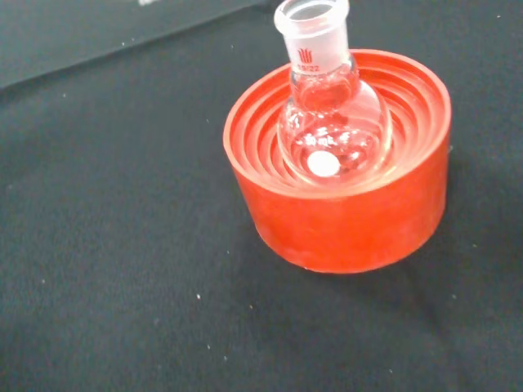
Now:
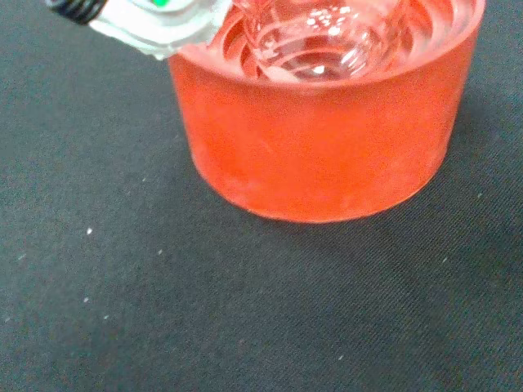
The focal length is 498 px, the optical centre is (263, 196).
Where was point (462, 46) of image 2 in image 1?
[436, 150]
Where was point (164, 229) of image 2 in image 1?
[250, 290]
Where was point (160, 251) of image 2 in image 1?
[251, 307]
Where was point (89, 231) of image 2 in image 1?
[198, 296]
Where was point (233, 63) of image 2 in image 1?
[280, 167]
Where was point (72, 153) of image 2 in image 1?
[172, 237]
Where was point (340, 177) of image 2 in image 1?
[367, 243]
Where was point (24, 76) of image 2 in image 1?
[122, 176]
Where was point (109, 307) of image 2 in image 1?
[225, 351]
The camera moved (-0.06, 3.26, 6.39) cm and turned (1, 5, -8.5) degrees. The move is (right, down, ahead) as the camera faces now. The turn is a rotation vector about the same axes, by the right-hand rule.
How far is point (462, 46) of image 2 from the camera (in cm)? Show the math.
Same point in image 1: (436, 150)
Lens distortion: small
Corrected for the turn = (436, 150) rotated by (-1, -5, 8.5) degrees = (393, 182)
Parallax in y = 182 - 46 = 136 px
Pixels from centre = 182 - 196 = -14 px
Depth = (focal length * move down - pixels from centre * move ahead) / parallax = (498 * 3.26 - (-14) * 6.39) / 136 = (1623.48 - (-89.46)) / 136 = 1712.94 / 136 = 12.6 cm
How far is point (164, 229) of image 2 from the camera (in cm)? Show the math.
Same point in image 1: (250, 290)
Lens distortion: small
Corrected for the turn = (250, 290) rotated by (-1, -5, 8.5) degrees = (192, 293)
Parallax in y = 293 - 229 = 64 px
Pixels from centre = 293 - 196 = 97 px
Depth = (focal length * move down - pixels from centre * move ahead) / parallax = (498 * 3.26 - 97 * 6.39) / 64 = (1623.48 - 619.83) / 64 = 1003.65 / 64 = 15.7 cm
